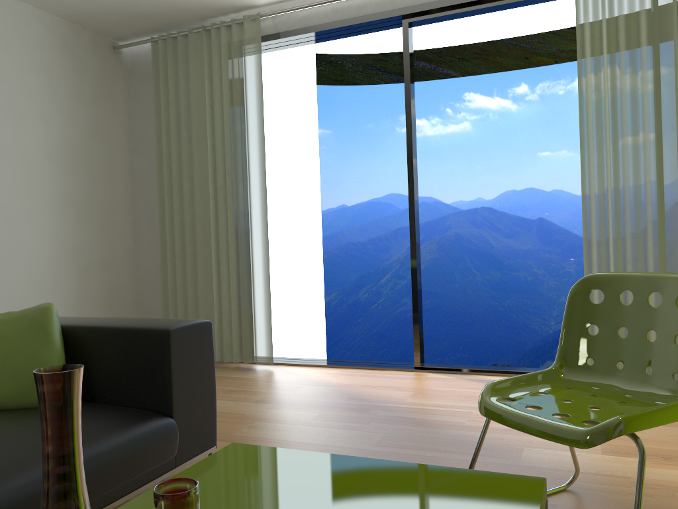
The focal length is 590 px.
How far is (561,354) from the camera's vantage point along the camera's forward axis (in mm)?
1889

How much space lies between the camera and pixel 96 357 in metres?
2.06

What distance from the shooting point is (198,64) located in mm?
4513

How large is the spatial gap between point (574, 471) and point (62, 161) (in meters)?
3.91

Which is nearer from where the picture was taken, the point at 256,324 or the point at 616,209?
the point at 616,209

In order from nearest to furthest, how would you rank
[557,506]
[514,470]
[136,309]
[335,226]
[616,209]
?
[557,506] < [514,470] < [616,209] < [136,309] < [335,226]

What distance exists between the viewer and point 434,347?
1015 centimetres

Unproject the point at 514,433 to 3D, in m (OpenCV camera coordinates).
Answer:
(0.79, 0.81, 2.65)

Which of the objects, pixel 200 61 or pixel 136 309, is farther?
pixel 136 309

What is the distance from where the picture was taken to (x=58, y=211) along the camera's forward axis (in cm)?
427

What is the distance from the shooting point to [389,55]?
33.4ft

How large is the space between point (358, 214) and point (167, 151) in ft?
19.1

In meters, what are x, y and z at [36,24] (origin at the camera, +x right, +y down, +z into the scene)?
(-2.13, -1.62, 4.14)

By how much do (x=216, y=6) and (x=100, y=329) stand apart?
2.99m

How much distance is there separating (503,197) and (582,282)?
26.8ft

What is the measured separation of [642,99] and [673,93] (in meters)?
0.15

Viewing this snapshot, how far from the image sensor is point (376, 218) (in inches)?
403

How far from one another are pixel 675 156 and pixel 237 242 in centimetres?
293

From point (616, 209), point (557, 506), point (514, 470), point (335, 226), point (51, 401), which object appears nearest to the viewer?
point (51, 401)

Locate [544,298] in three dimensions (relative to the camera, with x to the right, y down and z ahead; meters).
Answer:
(3.35, 0.72, 9.57)

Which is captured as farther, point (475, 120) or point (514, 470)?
point (475, 120)

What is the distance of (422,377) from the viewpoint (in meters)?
3.84

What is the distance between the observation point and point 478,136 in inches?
389
